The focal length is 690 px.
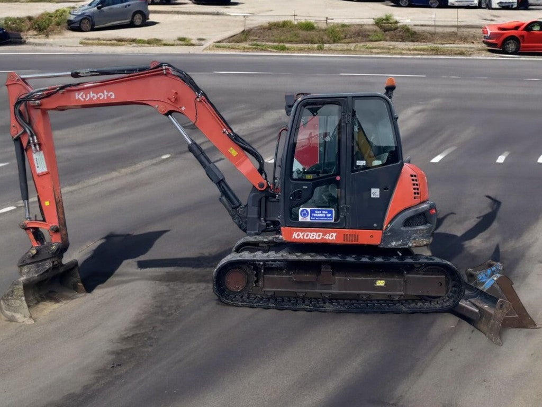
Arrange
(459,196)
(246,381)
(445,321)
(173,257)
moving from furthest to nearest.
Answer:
(459,196) → (173,257) → (445,321) → (246,381)

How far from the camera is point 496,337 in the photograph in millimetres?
9117

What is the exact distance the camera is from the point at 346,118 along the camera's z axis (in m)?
9.52

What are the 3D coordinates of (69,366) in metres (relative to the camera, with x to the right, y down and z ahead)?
(-2.51, 2.02, 8.62)

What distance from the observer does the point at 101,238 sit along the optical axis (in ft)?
42.7

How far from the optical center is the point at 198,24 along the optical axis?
3856 centimetres

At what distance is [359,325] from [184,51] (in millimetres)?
24501

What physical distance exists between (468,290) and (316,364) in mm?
2802

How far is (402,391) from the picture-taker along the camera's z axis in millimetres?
8023

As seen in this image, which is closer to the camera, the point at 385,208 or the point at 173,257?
the point at 385,208

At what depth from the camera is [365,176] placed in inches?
382

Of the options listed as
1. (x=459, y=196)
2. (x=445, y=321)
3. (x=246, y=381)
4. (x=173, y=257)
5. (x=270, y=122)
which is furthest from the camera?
(x=270, y=122)

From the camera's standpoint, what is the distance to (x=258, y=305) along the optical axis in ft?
33.0

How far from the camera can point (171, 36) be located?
35375mm

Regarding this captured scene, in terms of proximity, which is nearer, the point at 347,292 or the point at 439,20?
the point at 347,292

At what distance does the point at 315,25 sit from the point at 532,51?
38.0ft

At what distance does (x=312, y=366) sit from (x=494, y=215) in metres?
6.89

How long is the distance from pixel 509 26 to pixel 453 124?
1399 cm

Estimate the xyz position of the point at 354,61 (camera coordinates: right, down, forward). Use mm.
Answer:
(3566, -6079, 29703)

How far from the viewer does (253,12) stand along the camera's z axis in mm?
43062

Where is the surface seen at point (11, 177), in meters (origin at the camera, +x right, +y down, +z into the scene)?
(-6.20, -0.61, 16.59)

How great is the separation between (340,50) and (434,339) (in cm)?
2504

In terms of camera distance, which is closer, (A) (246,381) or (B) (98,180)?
(A) (246,381)
